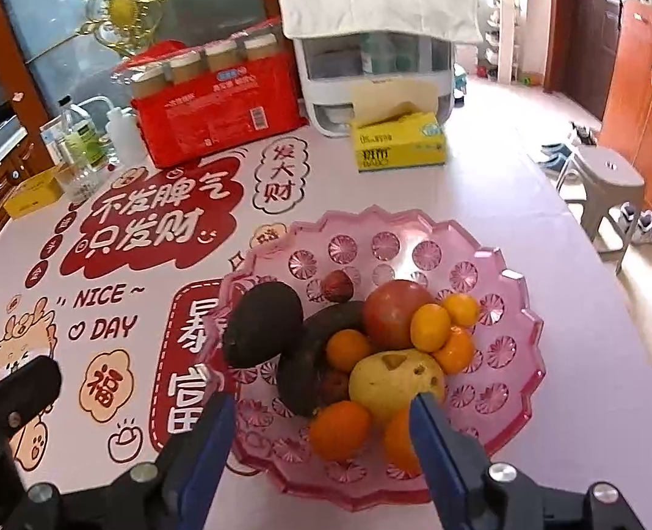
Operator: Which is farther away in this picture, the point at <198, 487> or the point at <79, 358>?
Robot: the point at <79, 358>
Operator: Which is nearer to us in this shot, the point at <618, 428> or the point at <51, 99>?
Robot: the point at <618, 428>
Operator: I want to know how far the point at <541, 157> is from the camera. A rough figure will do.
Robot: 70 inches
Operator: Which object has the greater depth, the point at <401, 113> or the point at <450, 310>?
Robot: the point at <401, 113>
